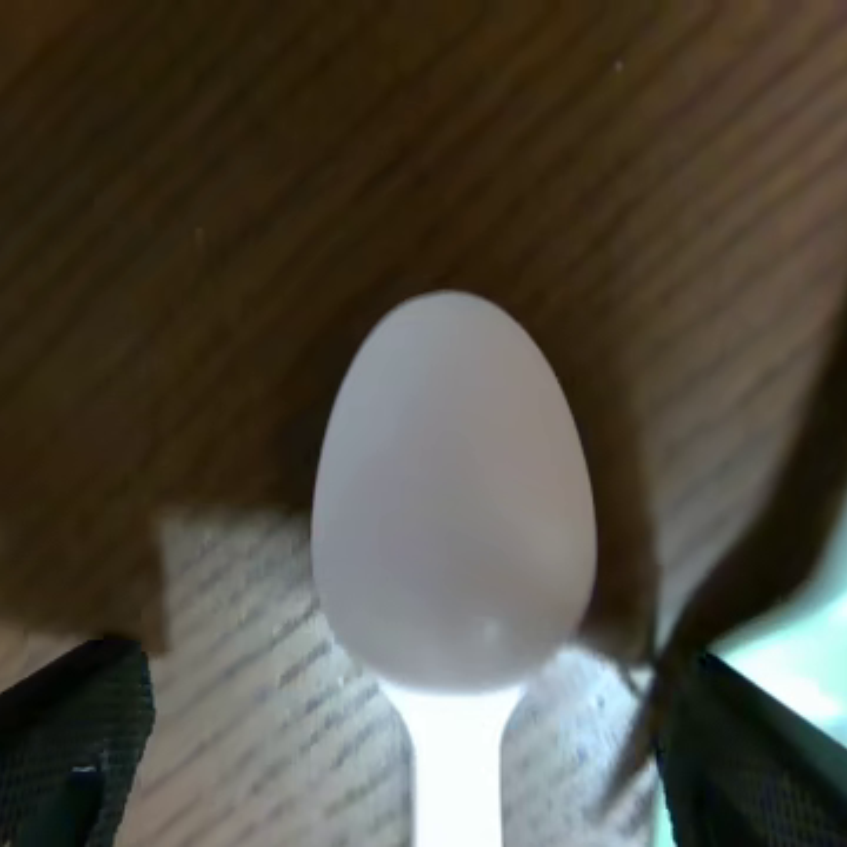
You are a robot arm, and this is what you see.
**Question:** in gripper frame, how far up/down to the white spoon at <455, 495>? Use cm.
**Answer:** 2.5 up

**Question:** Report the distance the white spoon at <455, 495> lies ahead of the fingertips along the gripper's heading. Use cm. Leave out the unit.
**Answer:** 0.7

